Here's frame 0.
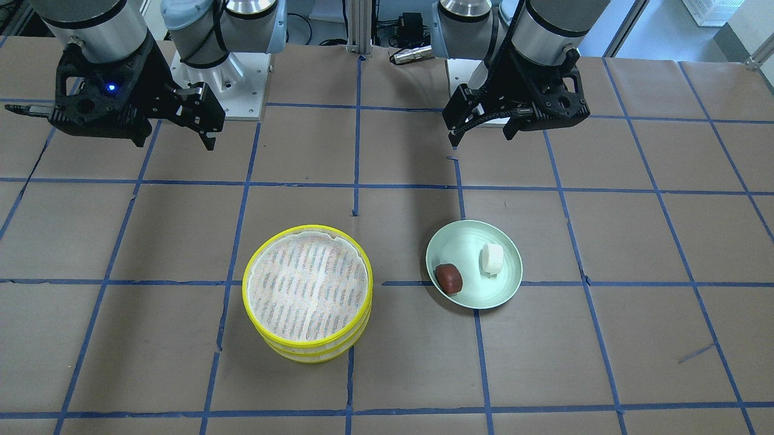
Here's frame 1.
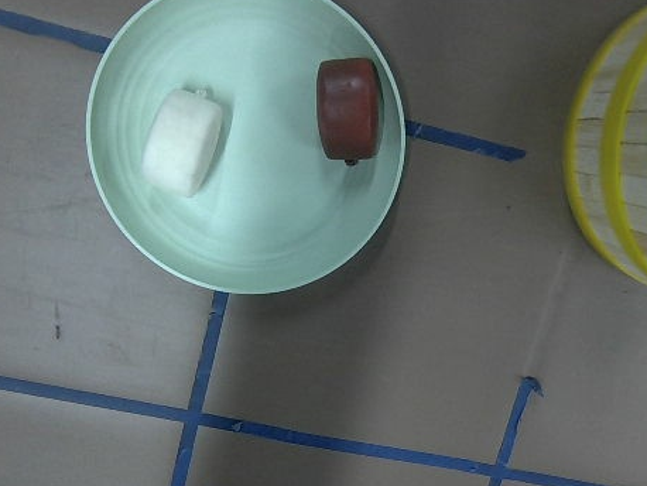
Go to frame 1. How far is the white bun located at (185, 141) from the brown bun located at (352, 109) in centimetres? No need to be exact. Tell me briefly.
Approximately 10 centimetres.
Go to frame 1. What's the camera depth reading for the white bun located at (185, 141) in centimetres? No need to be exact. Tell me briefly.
It's about 41 centimetres away.
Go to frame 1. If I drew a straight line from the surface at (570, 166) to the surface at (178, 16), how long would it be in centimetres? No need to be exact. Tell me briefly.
Looks like 28 centimetres.
